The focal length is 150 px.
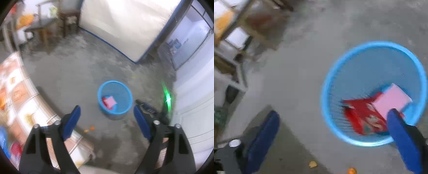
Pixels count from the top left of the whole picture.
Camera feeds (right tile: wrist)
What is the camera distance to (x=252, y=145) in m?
0.079

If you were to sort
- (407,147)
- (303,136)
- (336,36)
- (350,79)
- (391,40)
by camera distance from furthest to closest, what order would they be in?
1. (336,36)
2. (303,136)
3. (391,40)
4. (350,79)
5. (407,147)

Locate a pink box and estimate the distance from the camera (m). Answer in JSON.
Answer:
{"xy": [393, 100], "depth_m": 0.429}

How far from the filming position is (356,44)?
2.187 ft

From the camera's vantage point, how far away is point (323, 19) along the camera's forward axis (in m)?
0.908

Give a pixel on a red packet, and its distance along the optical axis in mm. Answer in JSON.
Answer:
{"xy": [363, 115], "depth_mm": 403}

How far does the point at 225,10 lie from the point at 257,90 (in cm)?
158.5

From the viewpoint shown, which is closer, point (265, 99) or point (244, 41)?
point (265, 99)

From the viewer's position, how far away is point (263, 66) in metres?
1.154

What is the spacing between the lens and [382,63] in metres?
0.405

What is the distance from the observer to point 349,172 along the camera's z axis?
1.555 ft

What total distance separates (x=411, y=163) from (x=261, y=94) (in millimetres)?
1062

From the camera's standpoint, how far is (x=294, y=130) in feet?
2.307

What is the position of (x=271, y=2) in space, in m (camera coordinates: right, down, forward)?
(-0.451, -0.724, 1.108)

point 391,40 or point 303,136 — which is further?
point 303,136

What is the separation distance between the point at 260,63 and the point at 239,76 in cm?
33.6

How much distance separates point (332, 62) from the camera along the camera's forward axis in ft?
2.355

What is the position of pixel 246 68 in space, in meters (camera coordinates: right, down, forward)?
(-0.766, -0.171, 1.388)

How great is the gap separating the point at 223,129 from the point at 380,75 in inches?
59.92
